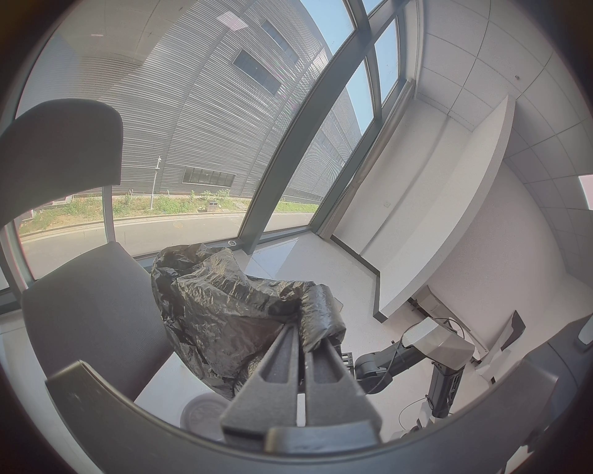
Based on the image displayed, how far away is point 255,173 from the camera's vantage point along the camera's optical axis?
3.383 feet

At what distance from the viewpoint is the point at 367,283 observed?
6.735 feet

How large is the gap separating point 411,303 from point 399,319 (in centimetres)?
79.5

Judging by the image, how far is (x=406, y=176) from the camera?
2.097 m

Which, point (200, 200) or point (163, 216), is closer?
point (163, 216)

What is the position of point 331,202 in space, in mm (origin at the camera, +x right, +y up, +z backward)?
(530, 539, -2404)

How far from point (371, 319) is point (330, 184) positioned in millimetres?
1815

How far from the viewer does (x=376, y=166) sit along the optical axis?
2257mm

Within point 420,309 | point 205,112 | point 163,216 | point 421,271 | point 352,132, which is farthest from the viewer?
point 420,309

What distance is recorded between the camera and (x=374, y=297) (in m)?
1.819

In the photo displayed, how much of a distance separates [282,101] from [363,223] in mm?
2175

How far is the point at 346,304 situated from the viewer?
56.45 inches

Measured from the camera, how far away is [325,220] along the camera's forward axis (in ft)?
8.262

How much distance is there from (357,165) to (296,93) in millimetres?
1606

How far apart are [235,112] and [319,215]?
6.613 feet

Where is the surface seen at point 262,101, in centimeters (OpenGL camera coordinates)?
(-18.3, 73.6, -68.9)

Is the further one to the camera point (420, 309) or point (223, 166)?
point (420, 309)

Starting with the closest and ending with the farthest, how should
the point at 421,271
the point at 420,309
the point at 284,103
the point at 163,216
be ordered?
1. the point at 163,216
2. the point at 284,103
3. the point at 421,271
4. the point at 420,309

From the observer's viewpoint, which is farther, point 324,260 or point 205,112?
point 324,260

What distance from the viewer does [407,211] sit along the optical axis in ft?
7.154

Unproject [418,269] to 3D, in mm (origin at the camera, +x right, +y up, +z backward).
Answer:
(1141, -297, -1253)

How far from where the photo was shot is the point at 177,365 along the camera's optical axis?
0.444 metres

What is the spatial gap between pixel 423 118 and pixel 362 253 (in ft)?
8.267
